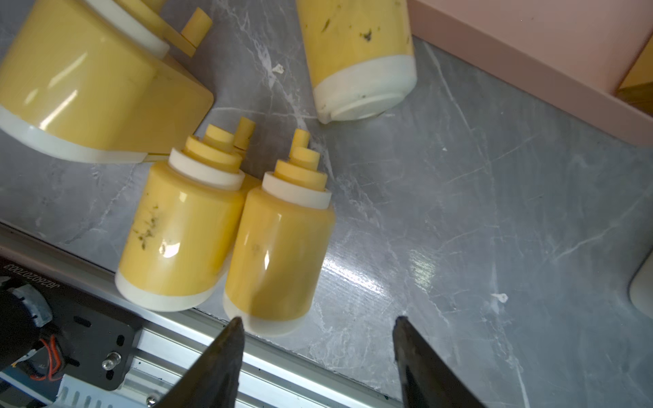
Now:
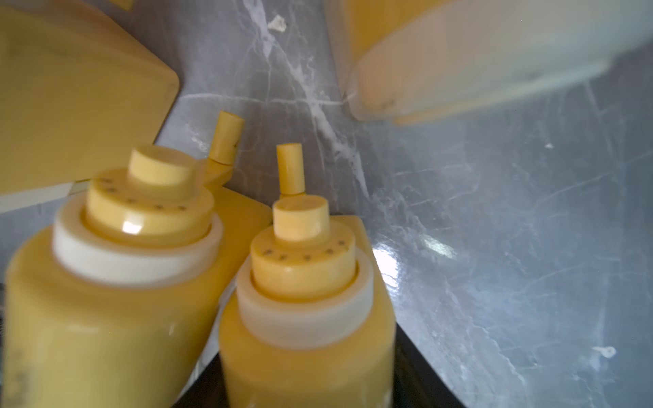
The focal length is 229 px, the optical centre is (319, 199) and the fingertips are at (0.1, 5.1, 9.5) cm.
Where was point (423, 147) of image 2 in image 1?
[368, 147]
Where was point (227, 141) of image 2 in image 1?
[244, 135]
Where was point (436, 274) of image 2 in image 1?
[381, 237]
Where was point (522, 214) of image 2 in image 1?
[433, 193]
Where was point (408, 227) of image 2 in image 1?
[360, 201]
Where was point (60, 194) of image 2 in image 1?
[138, 160]
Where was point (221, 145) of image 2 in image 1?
[240, 137]
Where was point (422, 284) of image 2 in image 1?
[372, 244]
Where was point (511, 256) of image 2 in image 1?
[429, 223]
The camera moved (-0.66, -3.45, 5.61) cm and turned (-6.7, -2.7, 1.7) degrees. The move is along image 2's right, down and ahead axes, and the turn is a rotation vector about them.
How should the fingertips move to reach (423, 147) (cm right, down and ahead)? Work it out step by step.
Same point in image 1: (368, 147)
Lens distortion: small
Corrected for the turn = (368, 147) rotated by (6.7, 2.7, -1.7) degrees = (379, 115)
Disparity in x = 379 − 423 = -44 px
Pixels from centre = 379 − 319 = 60 px
Depth = (focal length × move right − pixels from centre × move ahead) ÷ disparity = (229 × (-0.66) − 60 × 5.61) ÷ (-44) = (-151.14 − 336.6) ÷ (-44) = -487.74 ÷ (-44) = 11.1 cm
Right of the camera ≈ 5.0 cm
Down from the camera ≈ -2.3 cm
Offset = (right, down, depth) − fingertips = (5.0, -2.3, 11.1) − (0.1, 5.1, 9.5) = (4.9, -7.4, 1.6) cm
Between the fingers? no
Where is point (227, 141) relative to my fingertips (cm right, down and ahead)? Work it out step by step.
Same point in image 1: (244, 135)
Lens distortion: small, but non-square pixels can throw off triangulation
Estimated depth ≈ 9.4 cm
Right of the camera ≈ -3.8 cm
Down from the camera ≈ -2.2 cm
Offset = (right, down, depth) − fingertips = (-3.8, -2.2, 9.4) − (0.1, 5.1, 9.5) = (-3.9, -7.3, -0.1) cm
Between the fingers? no
